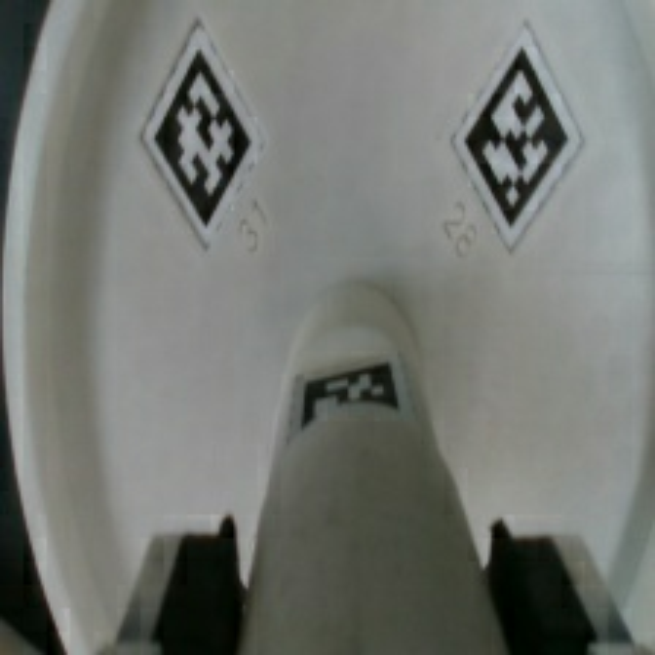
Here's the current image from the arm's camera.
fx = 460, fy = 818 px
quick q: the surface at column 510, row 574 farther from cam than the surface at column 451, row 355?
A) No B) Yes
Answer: A
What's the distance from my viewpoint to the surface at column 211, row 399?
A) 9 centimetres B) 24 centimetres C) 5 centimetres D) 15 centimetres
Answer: D
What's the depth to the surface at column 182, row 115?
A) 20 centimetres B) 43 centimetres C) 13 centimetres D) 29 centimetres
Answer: C
